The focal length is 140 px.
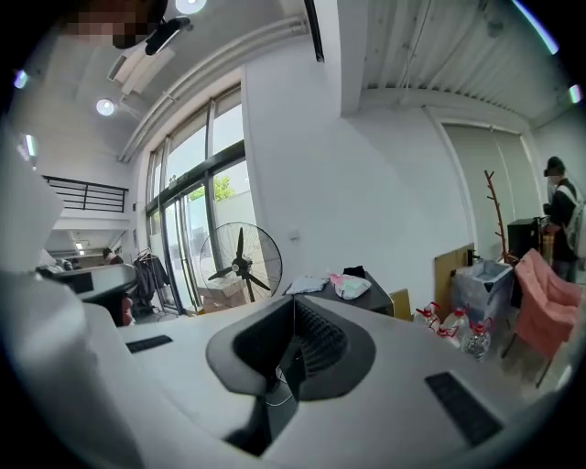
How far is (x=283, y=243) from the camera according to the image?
1.508m

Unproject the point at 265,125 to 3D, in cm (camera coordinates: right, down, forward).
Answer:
(-37.2, -135.6, 151.0)

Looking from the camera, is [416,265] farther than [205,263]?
No

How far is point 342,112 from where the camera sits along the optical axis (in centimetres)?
119.1

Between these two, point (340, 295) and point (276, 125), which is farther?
point (276, 125)

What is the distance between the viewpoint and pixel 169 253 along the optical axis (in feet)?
8.403

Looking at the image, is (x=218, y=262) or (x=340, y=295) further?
(x=218, y=262)

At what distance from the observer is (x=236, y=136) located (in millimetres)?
2004

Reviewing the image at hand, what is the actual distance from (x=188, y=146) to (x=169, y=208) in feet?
4.850

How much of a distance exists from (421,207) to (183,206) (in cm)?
379.8

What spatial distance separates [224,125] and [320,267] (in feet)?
9.782

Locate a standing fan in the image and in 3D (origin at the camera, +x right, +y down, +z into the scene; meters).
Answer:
[241, 265], at (-0.501, 0.323, 1.248)

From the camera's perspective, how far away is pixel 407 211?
1.175 meters

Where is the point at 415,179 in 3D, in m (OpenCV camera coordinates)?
(1.279, -0.541, 1.133)

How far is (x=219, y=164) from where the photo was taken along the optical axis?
2.043 metres

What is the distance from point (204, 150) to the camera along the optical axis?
7.217 feet

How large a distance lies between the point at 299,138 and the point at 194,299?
11.067 feet

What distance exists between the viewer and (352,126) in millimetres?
1255
